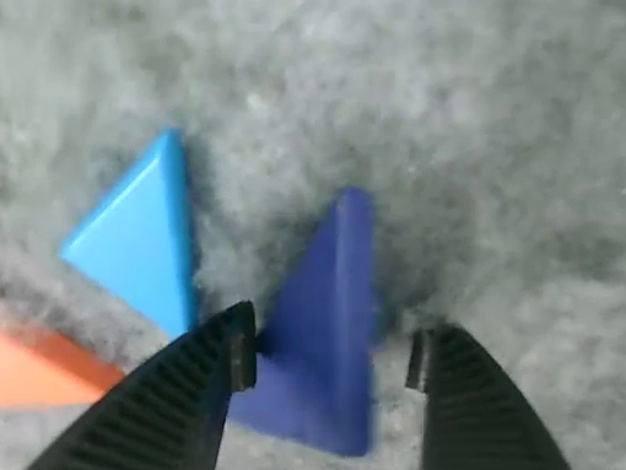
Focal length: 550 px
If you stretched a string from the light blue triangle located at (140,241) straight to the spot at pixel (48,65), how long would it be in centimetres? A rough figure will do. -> 3 cm
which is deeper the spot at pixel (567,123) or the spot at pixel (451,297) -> the spot at pixel (451,297)
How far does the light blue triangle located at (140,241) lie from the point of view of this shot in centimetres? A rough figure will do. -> 10 cm
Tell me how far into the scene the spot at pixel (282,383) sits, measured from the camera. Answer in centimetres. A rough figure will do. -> 12 cm
